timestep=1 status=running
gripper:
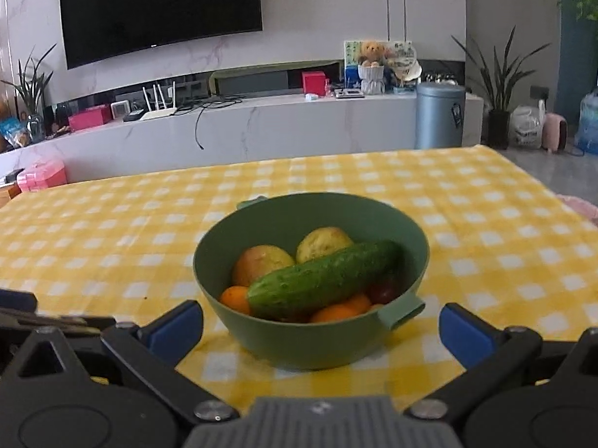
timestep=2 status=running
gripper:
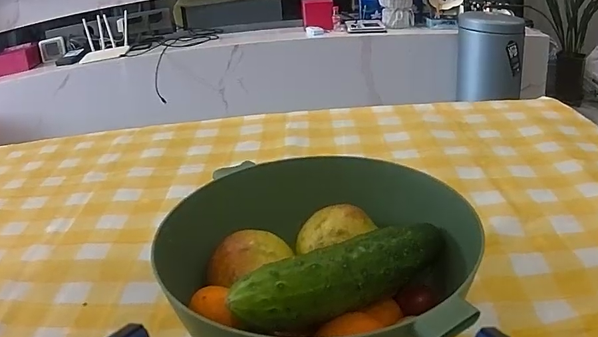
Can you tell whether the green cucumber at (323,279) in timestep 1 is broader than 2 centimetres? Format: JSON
{"value": true}
